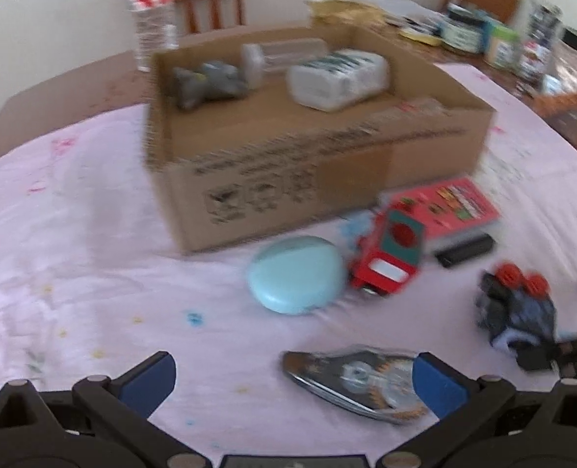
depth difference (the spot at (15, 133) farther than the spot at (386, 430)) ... 248 millimetres
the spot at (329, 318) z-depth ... 210 millimetres
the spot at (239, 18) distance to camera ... 1110 millimetres
